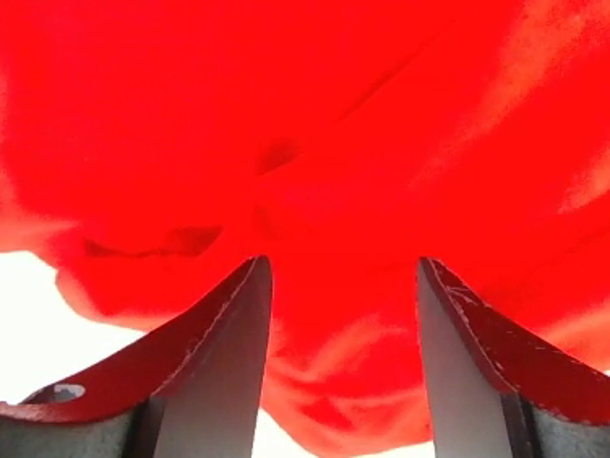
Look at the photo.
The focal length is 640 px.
Operator: Please tell me the depth of the spot at (537, 384) as seen from the camera.
1: 0.114 m
2: 0.075 m
3: 0.049 m
4: 0.032 m
Robot: 2: 0.075 m
Operator: What depth would a depth sensor at the camera report for the spot at (4, 390)?
1: 1.223 m
2: 0.327 m
3: 0.632 m
Robot: 2: 0.327 m
Operator: Distance of the spot at (13, 262) relative to the spot at (537, 384)?
1: 0.134 m
2: 0.215 m
Robot: 2: 0.215 m
Operator: Estimate depth: the spot at (515, 99).
1: 0.138 m
2: 0.303 m
3: 0.063 m
Robot: 1: 0.138 m
Operator: How much distance separates the camera from the spot at (399, 231)?
1: 0.338 m
2: 0.475 m
3: 0.240 m
4: 0.171 m
Robot: 4: 0.171 m
Operator: If you stretched a string from the spot at (536, 181) straight to the spot at (515, 99), how long would it be?
1: 0.033 m
2: 0.049 m
3: 0.023 m
4: 0.073 m
Robot: 3: 0.023 m
